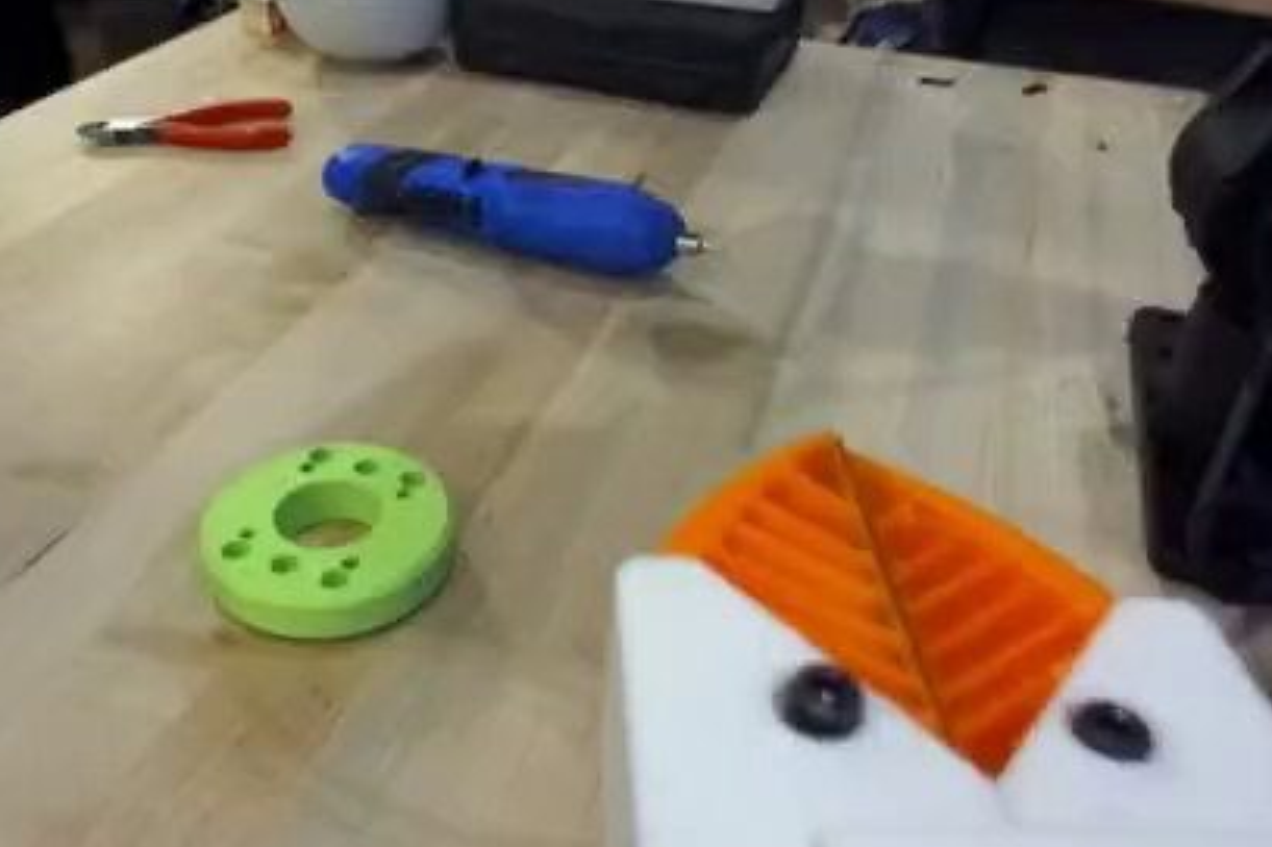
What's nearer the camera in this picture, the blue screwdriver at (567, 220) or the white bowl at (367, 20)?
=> the blue screwdriver
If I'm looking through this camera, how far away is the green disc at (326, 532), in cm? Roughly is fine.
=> 42cm
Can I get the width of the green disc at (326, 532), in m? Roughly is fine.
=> 0.09m
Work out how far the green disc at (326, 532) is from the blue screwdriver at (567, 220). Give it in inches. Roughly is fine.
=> 9in
